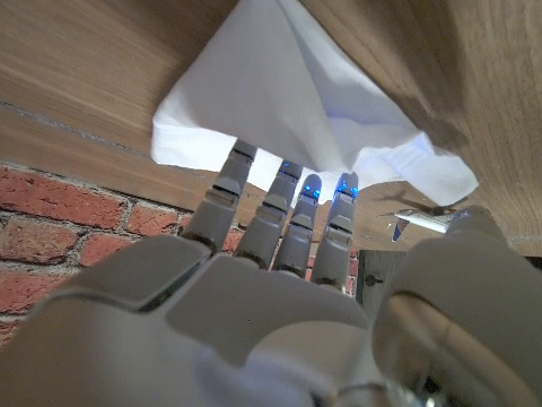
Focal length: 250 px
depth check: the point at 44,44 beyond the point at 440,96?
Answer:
yes
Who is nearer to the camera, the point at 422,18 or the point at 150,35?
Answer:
point at 422,18
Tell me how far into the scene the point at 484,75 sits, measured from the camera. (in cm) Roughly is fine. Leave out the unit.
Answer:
11
